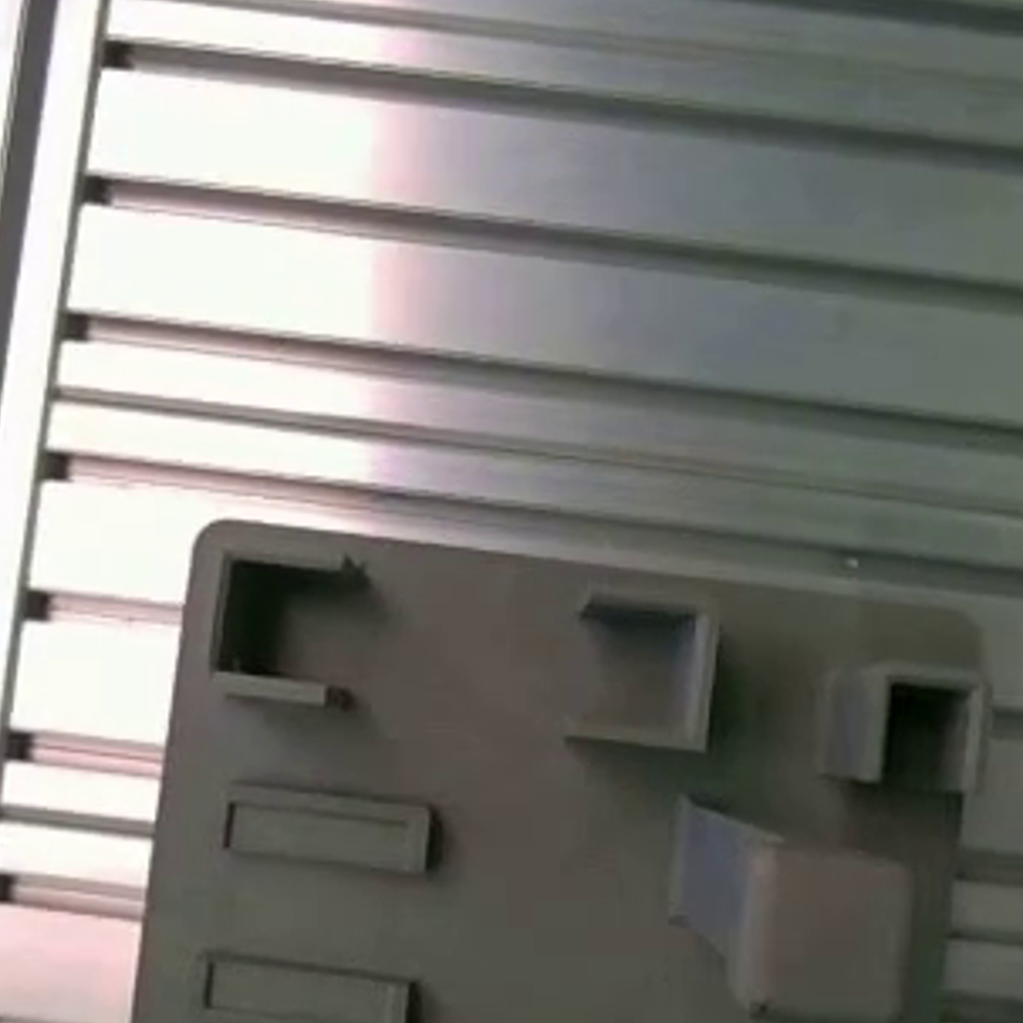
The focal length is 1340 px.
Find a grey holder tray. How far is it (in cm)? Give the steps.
Pixel: (535, 842)
Opposite edges: (151, 895), (938, 992)
Size in the image = √((938 - 151)² + (992 - 895)²) = 793 px
True size ≈ 21.6 cm
Distance from the camera = focal length × true size / size in the image = 1340 × 21.6 / 793 = 36.5 cm
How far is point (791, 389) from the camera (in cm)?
37.4
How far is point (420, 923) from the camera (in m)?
0.364
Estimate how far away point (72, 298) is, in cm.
38.0
